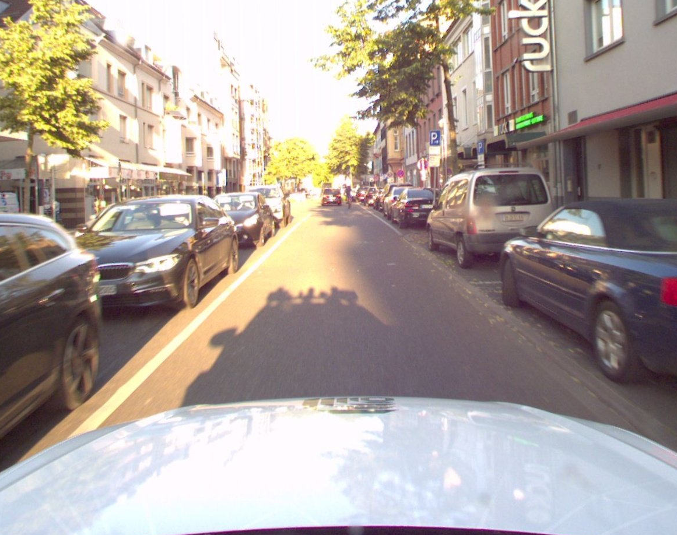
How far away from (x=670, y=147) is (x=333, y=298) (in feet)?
26.2

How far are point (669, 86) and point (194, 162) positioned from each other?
43.3 metres

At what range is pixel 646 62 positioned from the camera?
38.1 feet

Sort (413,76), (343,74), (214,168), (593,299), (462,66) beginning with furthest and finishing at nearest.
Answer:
(214,168)
(462,66)
(343,74)
(413,76)
(593,299)

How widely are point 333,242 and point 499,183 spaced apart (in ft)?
21.7

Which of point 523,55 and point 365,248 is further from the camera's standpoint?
point 523,55

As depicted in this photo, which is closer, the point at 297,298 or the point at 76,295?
the point at 76,295

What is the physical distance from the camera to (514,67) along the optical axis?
20426 millimetres

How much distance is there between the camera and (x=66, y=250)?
4.51 metres

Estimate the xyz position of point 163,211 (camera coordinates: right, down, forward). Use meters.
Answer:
(-2.66, -0.86, 8.61)

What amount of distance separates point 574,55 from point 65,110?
15.0 metres

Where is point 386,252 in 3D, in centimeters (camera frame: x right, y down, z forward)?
(112, -38, 1314)

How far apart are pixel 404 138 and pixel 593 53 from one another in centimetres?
4206

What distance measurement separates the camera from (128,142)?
35.0m

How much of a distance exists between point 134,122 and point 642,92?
31694 millimetres

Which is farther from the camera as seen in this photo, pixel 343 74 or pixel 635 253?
pixel 343 74

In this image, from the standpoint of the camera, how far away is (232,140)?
64.6m

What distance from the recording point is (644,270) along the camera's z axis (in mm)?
4064

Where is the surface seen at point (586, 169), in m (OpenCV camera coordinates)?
(6.75, -2.62, 15.05)

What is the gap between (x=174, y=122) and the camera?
4263 cm

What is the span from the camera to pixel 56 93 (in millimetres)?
16340

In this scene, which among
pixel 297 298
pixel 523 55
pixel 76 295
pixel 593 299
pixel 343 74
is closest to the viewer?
pixel 76 295

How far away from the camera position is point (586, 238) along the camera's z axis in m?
5.15
